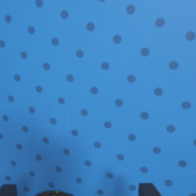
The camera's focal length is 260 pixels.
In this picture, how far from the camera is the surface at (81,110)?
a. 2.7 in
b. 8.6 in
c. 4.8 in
b
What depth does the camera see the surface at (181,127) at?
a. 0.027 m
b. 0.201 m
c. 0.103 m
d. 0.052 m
b
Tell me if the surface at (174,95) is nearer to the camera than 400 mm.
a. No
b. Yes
b
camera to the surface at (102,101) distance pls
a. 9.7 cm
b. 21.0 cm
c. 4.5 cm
b
